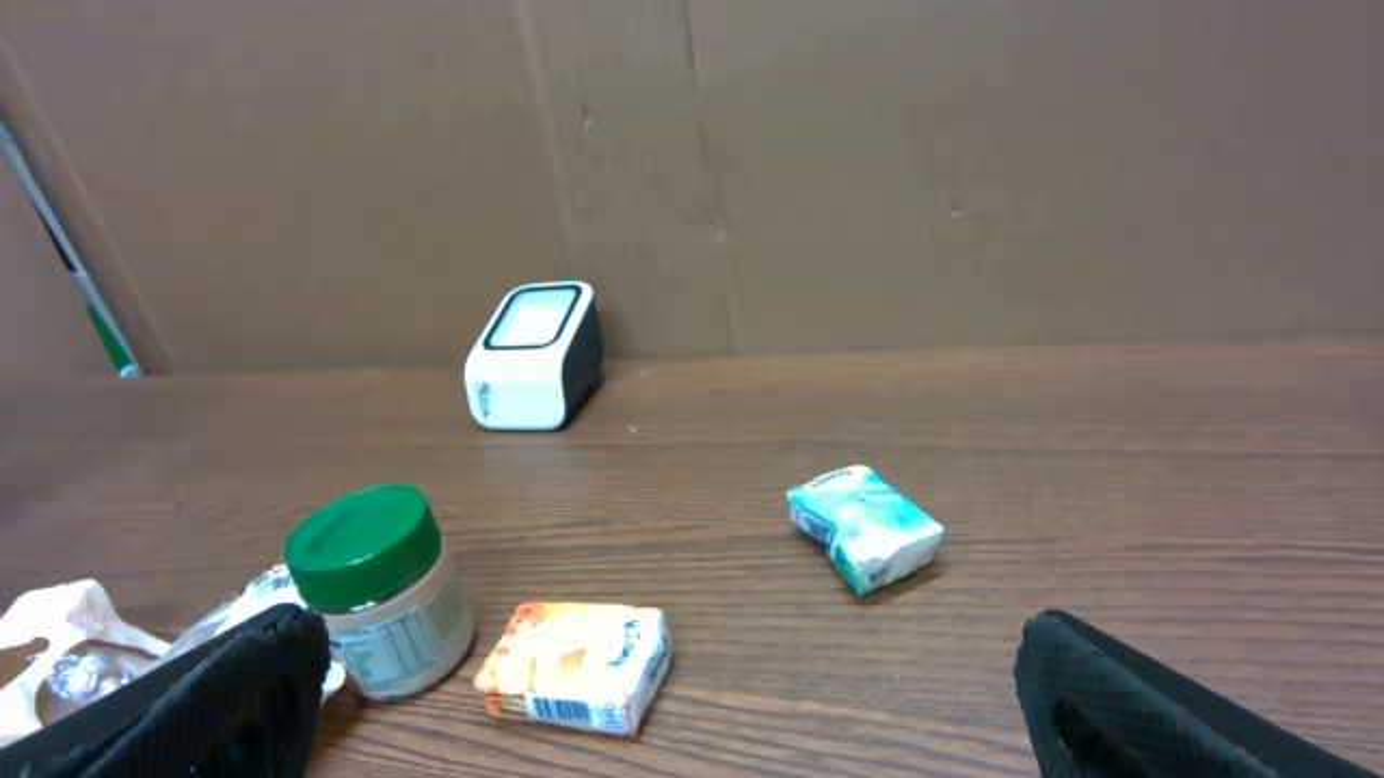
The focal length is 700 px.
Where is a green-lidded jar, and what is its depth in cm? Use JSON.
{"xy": [368, 560], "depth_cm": 30.4}
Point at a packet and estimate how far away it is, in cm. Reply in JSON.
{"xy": [876, 532], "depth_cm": 34.6}
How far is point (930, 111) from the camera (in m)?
0.526
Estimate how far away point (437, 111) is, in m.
0.641
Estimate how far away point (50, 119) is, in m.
0.801
